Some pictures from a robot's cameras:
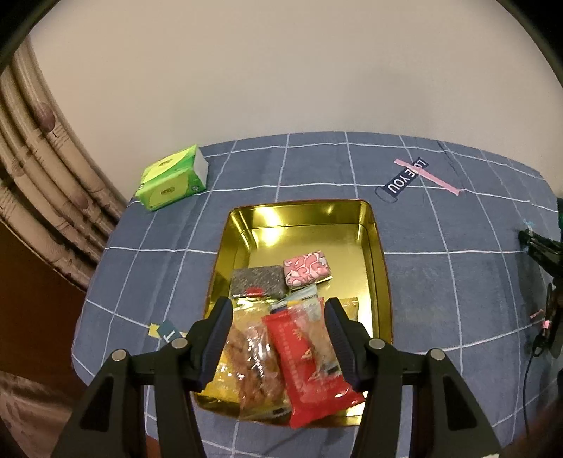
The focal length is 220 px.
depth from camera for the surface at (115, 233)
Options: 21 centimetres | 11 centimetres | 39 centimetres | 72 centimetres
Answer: 39 centimetres
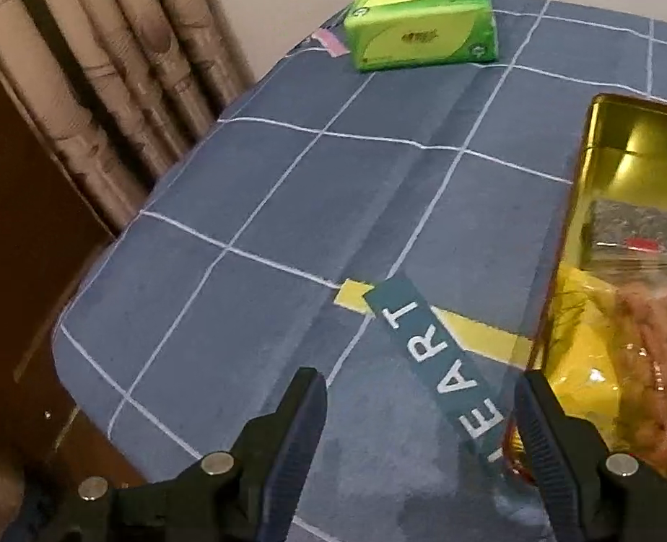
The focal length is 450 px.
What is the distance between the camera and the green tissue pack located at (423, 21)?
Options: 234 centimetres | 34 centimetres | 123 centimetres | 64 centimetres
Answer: 34 centimetres
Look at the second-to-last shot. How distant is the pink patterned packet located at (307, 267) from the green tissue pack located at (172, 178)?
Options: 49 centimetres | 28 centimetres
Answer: 28 centimetres
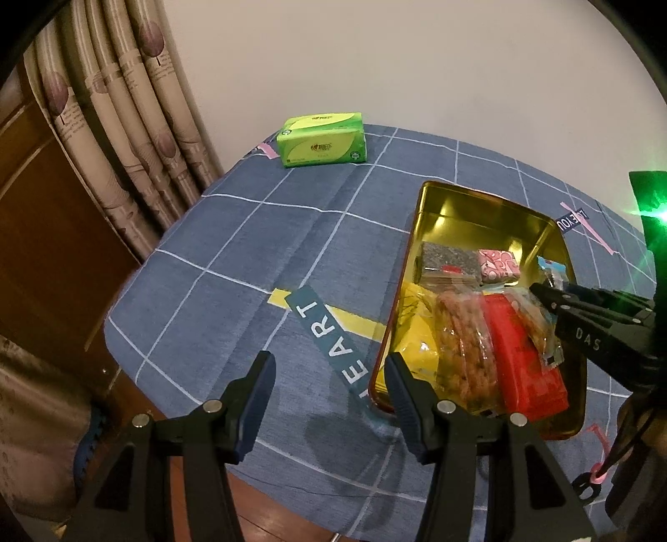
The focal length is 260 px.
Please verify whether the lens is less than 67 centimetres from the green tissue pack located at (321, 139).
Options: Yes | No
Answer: Yes
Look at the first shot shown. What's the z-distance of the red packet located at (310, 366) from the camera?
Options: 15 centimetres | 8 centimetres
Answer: 15 centimetres
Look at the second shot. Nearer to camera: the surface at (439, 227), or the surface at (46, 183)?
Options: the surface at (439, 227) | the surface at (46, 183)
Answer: the surface at (439, 227)
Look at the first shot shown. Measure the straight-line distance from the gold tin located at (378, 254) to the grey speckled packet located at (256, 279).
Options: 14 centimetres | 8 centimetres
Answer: 14 centimetres
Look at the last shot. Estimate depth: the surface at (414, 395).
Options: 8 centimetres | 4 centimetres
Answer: 8 centimetres
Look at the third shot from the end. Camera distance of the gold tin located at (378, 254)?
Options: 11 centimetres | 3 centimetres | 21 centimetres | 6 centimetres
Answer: 21 centimetres
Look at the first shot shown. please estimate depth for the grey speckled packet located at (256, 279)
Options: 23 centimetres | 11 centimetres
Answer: 23 centimetres
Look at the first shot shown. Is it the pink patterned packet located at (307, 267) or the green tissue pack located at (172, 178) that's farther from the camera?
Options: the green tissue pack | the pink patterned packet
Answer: the green tissue pack
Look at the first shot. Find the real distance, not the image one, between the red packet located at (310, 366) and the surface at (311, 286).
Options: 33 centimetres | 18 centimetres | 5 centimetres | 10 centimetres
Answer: 10 centimetres
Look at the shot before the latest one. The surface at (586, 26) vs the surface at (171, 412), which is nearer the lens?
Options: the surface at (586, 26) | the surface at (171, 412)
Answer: the surface at (171, 412)
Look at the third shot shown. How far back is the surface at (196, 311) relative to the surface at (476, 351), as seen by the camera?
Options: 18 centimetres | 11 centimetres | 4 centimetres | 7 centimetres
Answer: 11 centimetres
